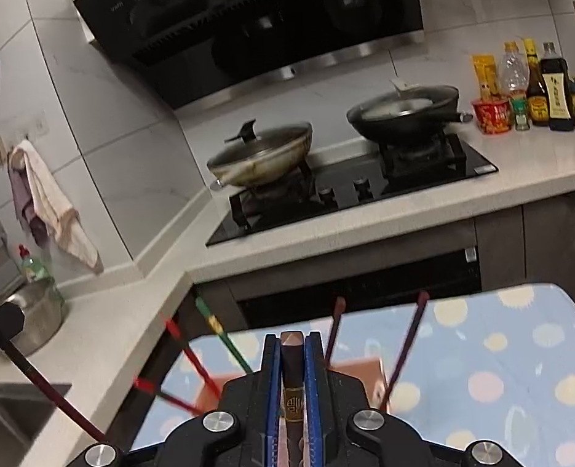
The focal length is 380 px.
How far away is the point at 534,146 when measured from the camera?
85.2 centimetres

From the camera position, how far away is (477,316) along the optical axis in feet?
1.624

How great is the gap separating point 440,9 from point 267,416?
1349 millimetres

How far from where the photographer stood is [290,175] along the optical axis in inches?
42.96

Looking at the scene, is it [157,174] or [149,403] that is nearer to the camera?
[149,403]

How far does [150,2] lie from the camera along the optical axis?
0.831 metres

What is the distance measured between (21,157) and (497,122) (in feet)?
4.439

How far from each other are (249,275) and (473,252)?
51.9 cm

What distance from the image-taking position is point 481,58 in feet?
3.471

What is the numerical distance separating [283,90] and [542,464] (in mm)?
1247

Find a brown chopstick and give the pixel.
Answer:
(295, 461)

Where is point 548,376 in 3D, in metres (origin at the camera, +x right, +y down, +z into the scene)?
(0.320, 0.171, 0.363)

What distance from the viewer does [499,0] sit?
0.981 metres

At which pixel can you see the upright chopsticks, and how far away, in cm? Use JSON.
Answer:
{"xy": [406, 350], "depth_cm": 30.9}

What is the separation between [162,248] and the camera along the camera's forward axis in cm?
103.7

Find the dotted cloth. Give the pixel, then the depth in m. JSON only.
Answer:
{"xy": [538, 393], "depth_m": 0.350}

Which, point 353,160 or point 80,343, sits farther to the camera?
point 353,160

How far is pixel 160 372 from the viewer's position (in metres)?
0.687

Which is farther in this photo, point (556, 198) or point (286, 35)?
point (286, 35)

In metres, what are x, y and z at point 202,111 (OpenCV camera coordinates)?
(-0.308, -0.444, 1.316)
